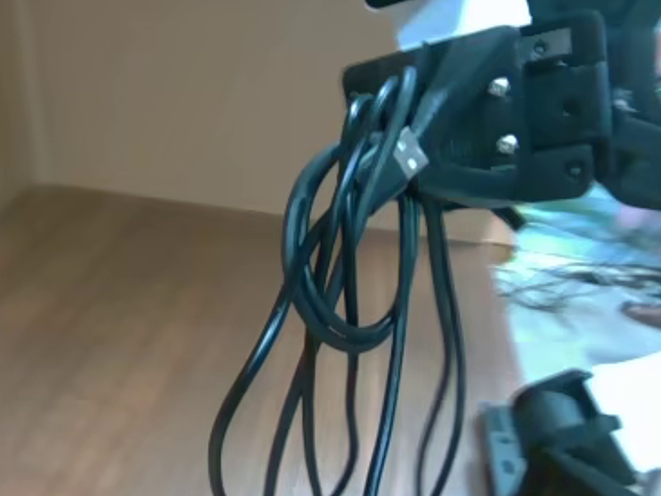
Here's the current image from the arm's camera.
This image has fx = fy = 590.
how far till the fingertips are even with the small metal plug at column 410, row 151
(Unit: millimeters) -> Roughly 120 millimeters.
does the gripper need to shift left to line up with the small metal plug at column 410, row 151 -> no
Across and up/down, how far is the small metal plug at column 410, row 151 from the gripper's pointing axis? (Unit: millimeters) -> Right 55 millimeters / up 20 millimeters.
